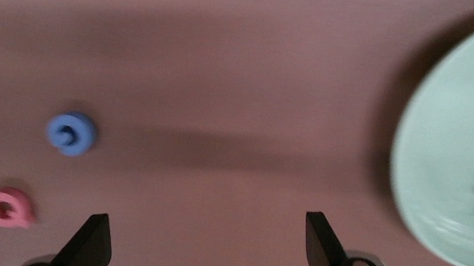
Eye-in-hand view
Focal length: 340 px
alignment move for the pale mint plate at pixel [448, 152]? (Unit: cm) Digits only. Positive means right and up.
[16.6, 1.2]
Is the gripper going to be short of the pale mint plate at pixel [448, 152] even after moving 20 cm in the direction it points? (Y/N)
N
